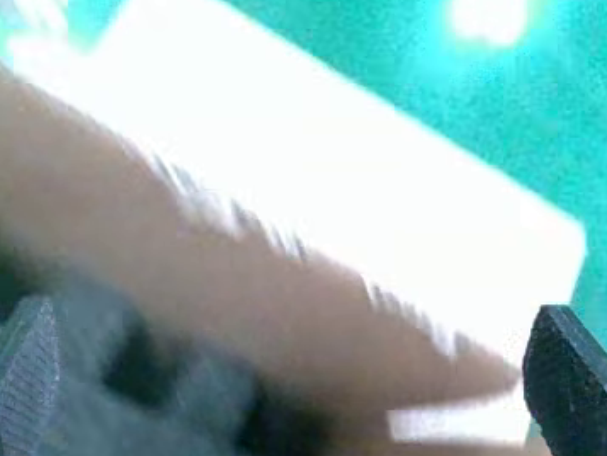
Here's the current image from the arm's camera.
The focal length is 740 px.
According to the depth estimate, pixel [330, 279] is 285mm from the camera.
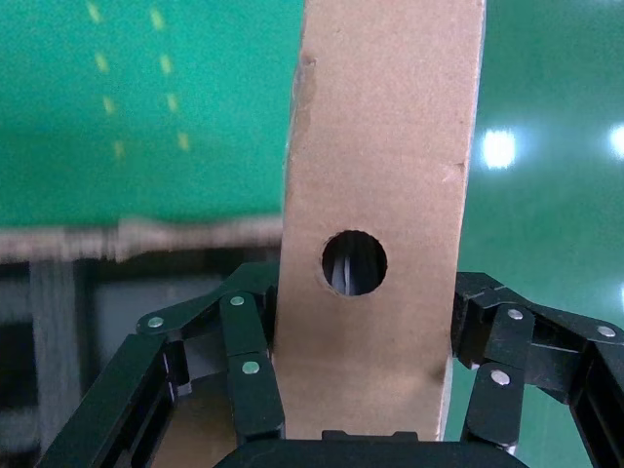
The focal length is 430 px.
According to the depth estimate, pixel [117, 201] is 524mm from the camera.
